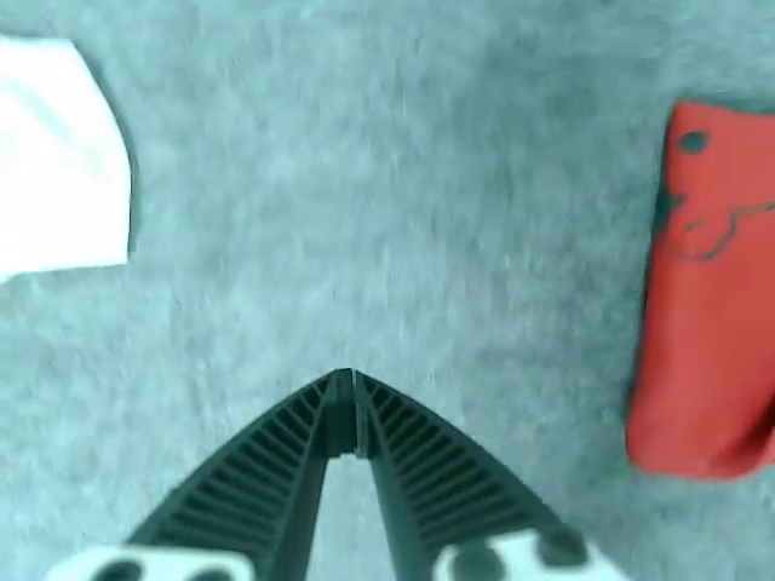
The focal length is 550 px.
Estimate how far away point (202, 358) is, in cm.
25.0
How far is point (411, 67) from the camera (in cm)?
23.1
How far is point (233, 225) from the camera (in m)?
0.240
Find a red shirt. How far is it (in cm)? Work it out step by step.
Location: (709, 292)
Edge pixels: (700, 103), (700, 478)
Size in the image = 478 - 103 = 375 px
Physical size ≈ 15.4 cm
Distance = focal length * physical size / size in the image = 550 * 15.4 / 375 = 22.6 cm
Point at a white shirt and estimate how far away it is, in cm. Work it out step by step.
Location: (61, 150)
Edge pixels: (65, 40), (65, 268)
Size in the image = 268 - 40 = 228 px
Physical size ≈ 9.6 cm
Distance = focal length * physical size / size in the image = 550 * 9.6 / 228 = 23.2 cm
